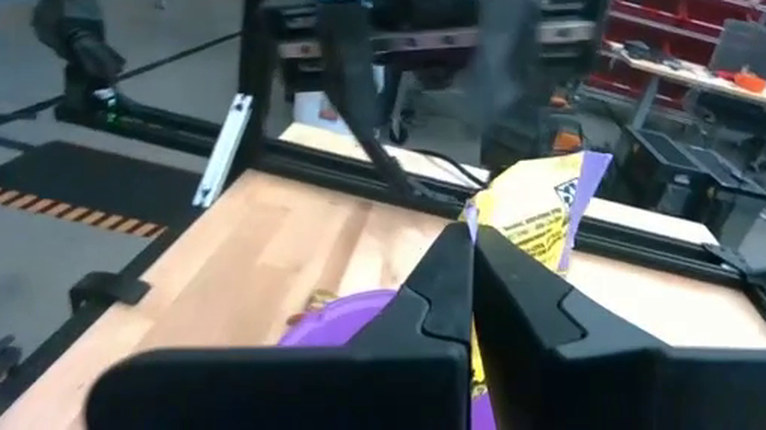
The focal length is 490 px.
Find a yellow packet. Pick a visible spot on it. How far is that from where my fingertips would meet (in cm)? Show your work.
Where the fingertips would meet: at (471, 245), depth ≈ 10.9 cm
Yellow packet: at (533, 202), depth ≈ 13.4 cm
Ahead = object depth - fingertip depth = 13.4 - 10.9 = 2.5 cm
Right of the fingertips ≈ 1.9 cm
Down from the fingertips ≈ -0.7 cm
Straight-line distance = sqrt(ahead^2 + right^2 + down^2) = sqrt(2.5^2 + 1.9^2 + (-0.7)^2) = 3.2 cm
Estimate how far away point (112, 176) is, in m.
2.008
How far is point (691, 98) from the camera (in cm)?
340.8
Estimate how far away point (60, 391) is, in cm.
35.4
